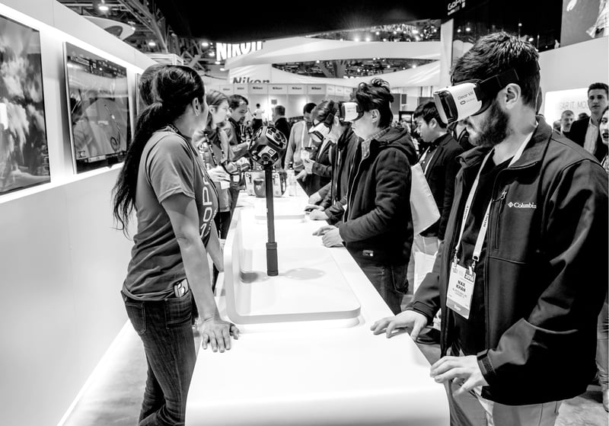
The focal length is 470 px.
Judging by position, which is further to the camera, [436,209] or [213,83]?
[213,83]

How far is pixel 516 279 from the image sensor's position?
1.05 meters

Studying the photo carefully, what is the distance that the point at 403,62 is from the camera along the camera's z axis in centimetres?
2423

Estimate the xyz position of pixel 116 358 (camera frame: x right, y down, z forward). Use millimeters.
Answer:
(-1186, 919, 2988)

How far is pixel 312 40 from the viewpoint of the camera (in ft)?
32.0

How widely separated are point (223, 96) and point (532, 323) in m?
3.06

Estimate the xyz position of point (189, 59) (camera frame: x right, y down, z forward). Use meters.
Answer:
(-5.71, -7.67, 23.56)

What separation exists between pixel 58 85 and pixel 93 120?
41 cm

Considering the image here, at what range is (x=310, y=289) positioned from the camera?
4.74 feet

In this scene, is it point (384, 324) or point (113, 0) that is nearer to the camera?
point (384, 324)

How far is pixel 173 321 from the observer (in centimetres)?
153

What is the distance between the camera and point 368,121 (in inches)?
89.4

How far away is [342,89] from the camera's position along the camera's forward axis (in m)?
13.0

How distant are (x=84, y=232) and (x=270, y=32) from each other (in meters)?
4.94

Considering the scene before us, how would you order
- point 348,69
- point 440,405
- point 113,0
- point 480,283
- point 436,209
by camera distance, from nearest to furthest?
point 440,405 < point 480,283 < point 436,209 < point 113,0 < point 348,69

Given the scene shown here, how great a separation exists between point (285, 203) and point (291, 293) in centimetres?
177

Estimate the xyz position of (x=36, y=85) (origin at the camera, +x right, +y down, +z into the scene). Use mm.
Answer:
(-1150, -545, 2025)

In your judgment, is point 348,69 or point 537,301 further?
point 348,69

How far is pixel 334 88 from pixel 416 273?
9.86 metres

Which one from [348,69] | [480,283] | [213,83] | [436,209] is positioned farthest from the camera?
[348,69]

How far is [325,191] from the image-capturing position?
11.7 ft

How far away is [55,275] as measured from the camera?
217 centimetres

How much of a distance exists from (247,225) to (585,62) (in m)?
3.62
